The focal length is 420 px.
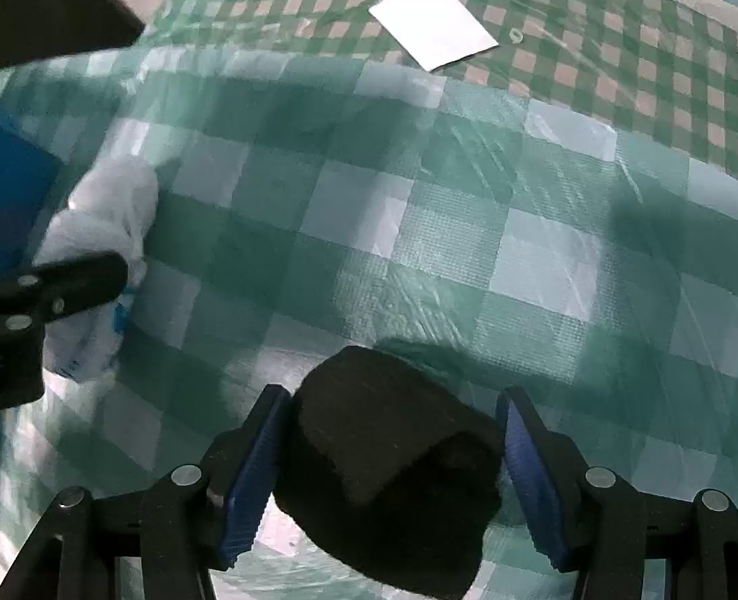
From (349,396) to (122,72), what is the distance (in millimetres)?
227

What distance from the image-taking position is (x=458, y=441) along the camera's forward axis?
0.10 metres

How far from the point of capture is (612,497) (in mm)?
66

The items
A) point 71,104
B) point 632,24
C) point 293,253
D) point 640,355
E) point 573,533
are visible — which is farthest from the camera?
point 632,24

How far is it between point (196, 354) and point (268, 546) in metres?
0.08

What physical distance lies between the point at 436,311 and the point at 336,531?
0.07 metres

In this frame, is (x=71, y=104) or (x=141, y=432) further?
(x=71, y=104)

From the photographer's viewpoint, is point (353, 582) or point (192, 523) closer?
point (192, 523)

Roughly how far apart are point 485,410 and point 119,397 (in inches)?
6.01

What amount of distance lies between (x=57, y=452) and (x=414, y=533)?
19.3cm

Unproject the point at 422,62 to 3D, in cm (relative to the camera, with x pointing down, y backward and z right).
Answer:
(-31.5, -48.8, 6.7)

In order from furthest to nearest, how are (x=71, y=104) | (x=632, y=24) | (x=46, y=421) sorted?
(x=632, y=24) > (x=71, y=104) > (x=46, y=421)

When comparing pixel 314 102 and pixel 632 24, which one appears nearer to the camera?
pixel 314 102

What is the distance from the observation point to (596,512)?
0.07m

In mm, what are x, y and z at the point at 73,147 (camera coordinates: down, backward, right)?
(-88, -190, -177)

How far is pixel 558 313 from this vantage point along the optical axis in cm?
12.5

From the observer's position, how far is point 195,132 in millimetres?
167

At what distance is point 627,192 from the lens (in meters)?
0.12

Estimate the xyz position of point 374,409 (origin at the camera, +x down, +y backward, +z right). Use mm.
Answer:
(28, -106, 1)

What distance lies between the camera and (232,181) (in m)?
0.16

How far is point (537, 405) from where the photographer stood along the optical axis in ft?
0.41

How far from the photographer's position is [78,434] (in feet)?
0.54

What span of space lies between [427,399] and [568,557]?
0.189ft
